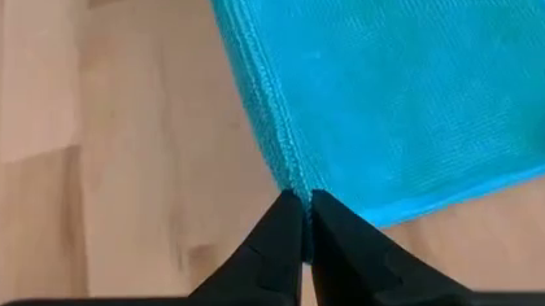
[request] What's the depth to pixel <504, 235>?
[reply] I'd say 0.141 m.
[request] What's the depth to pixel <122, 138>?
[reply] I'd say 0.175 m.
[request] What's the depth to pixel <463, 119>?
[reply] I'd say 0.152 m.
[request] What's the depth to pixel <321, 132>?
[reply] I'd say 0.157 m.
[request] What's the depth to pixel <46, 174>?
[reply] I'd say 0.179 m.
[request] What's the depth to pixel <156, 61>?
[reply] I'd say 0.181 m.
